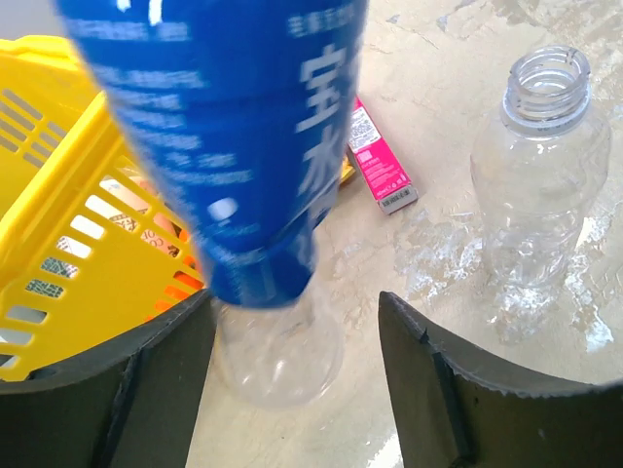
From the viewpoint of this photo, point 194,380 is 12 cm away.
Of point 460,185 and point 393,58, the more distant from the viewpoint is point 393,58.
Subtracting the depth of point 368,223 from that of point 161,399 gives -29 cm.
